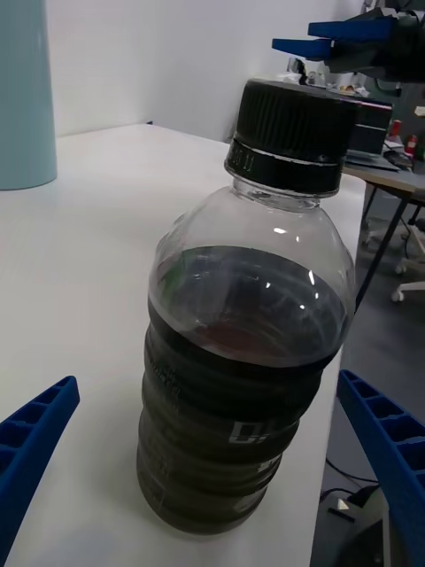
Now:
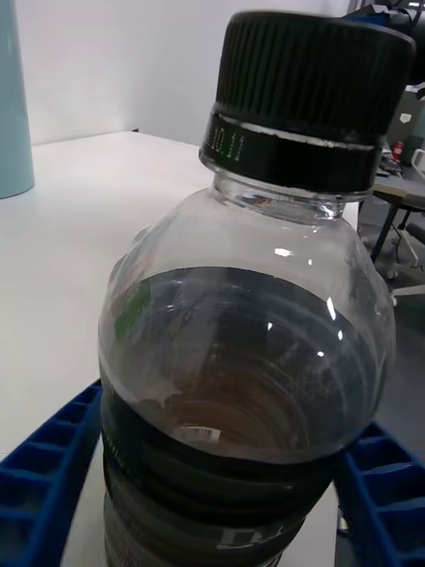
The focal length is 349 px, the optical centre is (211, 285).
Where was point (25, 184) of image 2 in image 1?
[50, 174]
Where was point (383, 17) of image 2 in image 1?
[391, 20]
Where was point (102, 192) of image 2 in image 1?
[121, 183]
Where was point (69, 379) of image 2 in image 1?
[101, 343]
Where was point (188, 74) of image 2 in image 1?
[201, 68]
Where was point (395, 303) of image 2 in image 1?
[401, 298]
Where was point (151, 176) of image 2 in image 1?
[166, 168]
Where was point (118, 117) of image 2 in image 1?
[133, 110]
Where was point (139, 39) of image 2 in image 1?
[155, 34]
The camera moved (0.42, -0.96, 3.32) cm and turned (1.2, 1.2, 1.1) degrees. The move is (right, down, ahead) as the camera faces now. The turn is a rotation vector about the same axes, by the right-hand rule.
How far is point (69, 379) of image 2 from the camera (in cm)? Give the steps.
Same point in image 1: (101, 343)
Lens distortion: small
Corrected for the turn = (101, 343) rotated by (-1.2, -1.2, -1.1) degrees = (94, 353)
Shift in y = 353 - 379 = -26 px
Pixels from centre = 353 - 285 = 68 px
Depth = (focal length * move down - pixels from centre * move ahead) / shift = (349 * (-0.96) - 68 * 3.32) / (-26) = (-335.04 - 225.76) / (-26) = -560.8 / (-26) = 21.6 cm
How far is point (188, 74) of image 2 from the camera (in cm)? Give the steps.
Same point in image 1: (201, 68)
Lens distortion: small
Corrected for the turn = (201, 68) rotated by (-1.2, -1.2, -1.1) degrees = (190, 78)
Shift in y = 78 - 74 = 4 px, too small to triangulate
Depth by eye: about 108.2 cm
